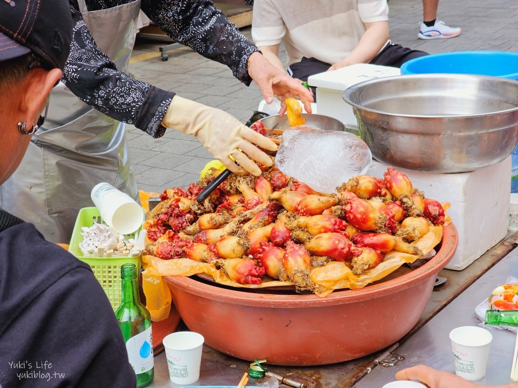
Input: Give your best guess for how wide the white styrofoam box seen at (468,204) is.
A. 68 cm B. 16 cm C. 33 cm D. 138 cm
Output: C
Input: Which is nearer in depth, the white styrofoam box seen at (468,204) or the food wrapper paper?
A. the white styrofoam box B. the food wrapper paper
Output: B
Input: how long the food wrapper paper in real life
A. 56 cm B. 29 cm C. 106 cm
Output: A
